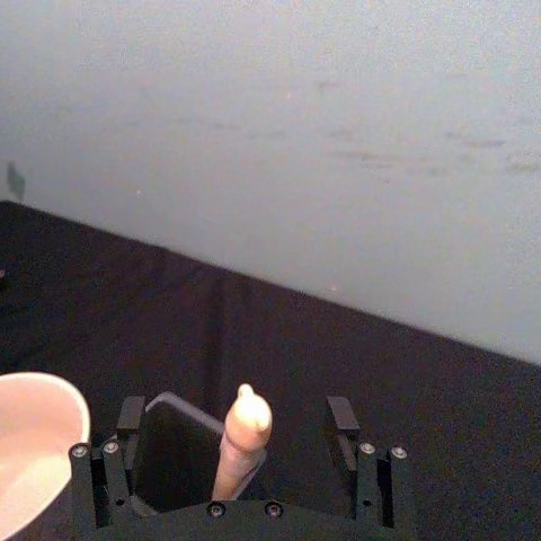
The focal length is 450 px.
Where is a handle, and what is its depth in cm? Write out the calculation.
Location: (240, 450)
Endpoints: (221, 440), (265, 448)
Apparent size = √((265 − 221)² + (448 − 440)²) = 45 px
Physical size ≈ 1.7 cm
Distance = focal length × physical size ÷ apparent size = 450 × 1.7 ÷ 45 = 17.0 cm
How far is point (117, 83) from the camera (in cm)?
52.8
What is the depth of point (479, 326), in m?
0.394
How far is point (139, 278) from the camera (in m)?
0.551
